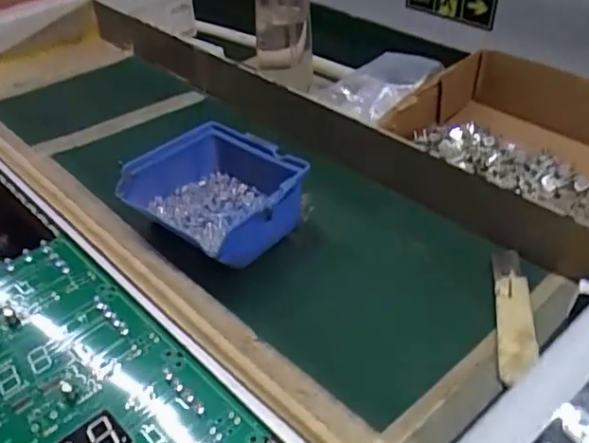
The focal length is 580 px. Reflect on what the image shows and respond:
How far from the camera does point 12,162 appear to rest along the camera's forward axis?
49.5cm

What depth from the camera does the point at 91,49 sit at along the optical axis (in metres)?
0.684

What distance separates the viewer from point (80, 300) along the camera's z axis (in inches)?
15.03

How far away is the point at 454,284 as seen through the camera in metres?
0.379

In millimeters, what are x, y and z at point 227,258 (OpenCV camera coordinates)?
(-42, 23, 367)

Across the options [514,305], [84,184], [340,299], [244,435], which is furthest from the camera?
[84,184]

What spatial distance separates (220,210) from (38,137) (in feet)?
0.678

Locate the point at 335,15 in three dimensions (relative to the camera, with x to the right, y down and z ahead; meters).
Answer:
(0.199, -0.994, 2.806)

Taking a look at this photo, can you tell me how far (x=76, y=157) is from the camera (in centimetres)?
49.3

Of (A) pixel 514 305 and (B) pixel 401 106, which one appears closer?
(A) pixel 514 305

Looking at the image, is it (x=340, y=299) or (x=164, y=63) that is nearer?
(x=340, y=299)

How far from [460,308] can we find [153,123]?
33.2cm

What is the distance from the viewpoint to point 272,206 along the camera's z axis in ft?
1.206

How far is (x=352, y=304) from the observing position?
0.400m

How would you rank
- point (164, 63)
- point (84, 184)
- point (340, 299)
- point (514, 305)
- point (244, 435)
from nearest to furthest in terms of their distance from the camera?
point (244, 435) → point (514, 305) → point (340, 299) → point (84, 184) → point (164, 63)

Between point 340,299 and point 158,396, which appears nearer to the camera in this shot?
point 158,396

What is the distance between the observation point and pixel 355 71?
79.3cm

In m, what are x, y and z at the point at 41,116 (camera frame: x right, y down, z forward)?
(-0.241, -0.100, 0.554)

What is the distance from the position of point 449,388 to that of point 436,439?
3.3 centimetres

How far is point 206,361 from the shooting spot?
338mm

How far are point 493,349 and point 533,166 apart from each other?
32.4 cm

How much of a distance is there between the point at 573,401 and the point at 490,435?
0.037 meters

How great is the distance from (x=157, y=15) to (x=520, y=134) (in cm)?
51.8
